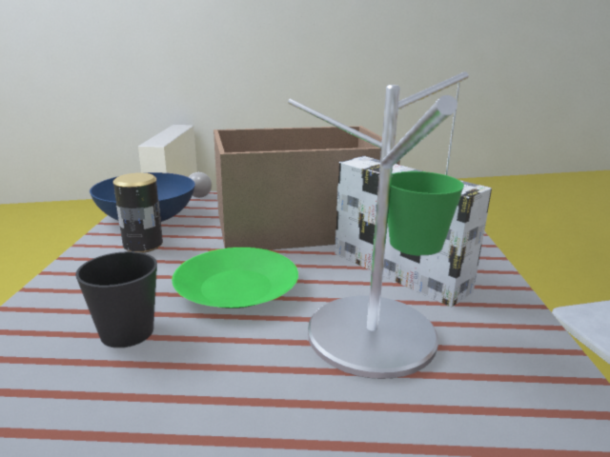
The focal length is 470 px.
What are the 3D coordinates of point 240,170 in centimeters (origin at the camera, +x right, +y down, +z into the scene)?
(-10.1, -9.1, 73.8)

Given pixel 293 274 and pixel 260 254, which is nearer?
pixel 293 274

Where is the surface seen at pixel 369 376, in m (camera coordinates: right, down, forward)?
(0.069, 0.159, 0.504)

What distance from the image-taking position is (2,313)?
0.61 meters

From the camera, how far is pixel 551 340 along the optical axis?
578 mm

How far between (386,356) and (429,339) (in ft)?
0.21

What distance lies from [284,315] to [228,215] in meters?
0.22

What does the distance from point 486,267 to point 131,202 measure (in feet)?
1.90

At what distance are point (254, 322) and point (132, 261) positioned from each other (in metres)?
0.17

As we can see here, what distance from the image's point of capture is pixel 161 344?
557mm

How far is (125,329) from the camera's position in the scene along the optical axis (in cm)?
53.6

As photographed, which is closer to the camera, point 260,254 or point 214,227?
point 260,254

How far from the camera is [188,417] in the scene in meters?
0.45

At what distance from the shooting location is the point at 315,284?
69.6 centimetres

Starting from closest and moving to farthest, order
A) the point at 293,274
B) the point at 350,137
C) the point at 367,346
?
1. the point at 367,346
2. the point at 293,274
3. the point at 350,137

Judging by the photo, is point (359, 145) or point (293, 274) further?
point (359, 145)

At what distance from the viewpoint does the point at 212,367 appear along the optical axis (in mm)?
520

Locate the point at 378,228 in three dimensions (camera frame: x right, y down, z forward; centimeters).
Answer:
(8.1, -0.1, 51.5)

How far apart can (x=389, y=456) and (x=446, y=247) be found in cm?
29.7

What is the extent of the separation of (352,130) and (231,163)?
285 mm

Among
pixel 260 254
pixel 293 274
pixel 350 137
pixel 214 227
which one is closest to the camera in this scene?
pixel 293 274

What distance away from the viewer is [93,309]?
1.719 ft

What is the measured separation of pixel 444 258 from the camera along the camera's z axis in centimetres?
63.0
